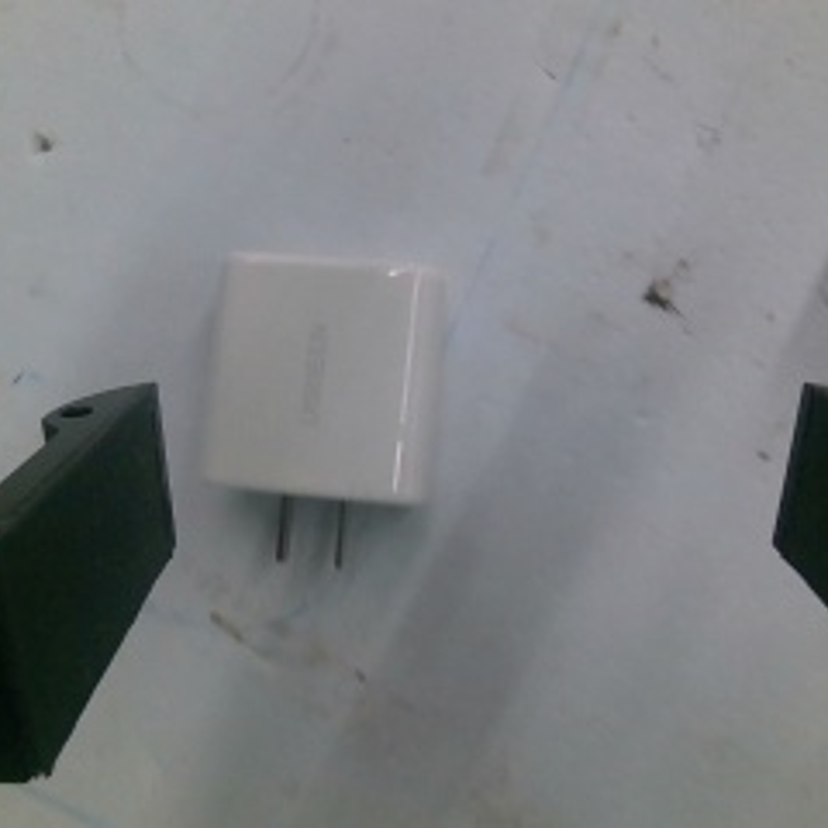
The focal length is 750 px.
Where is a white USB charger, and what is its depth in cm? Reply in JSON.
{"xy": [329, 329], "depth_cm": 15.0}
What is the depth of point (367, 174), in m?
0.178
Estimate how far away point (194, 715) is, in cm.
17.3
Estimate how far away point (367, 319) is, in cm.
15.0
